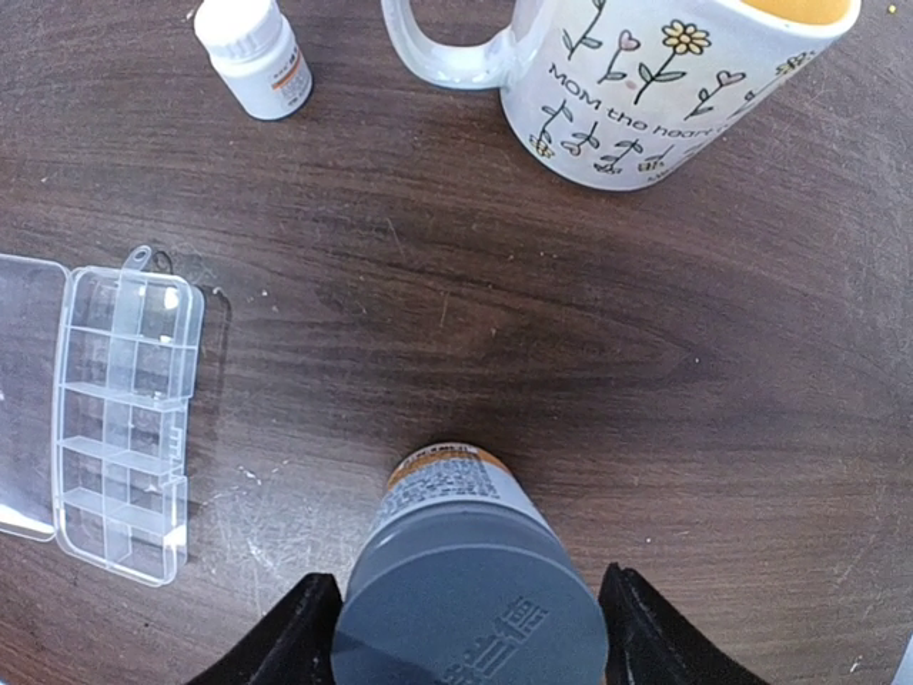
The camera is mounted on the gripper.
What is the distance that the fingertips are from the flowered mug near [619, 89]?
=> roughly 130mm
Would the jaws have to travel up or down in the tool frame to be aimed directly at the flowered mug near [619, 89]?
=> The gripper should go up.
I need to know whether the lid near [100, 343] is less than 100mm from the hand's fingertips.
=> no
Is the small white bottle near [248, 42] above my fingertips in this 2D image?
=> Yes.
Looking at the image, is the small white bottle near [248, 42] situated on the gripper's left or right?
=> Pretty sure it's left.
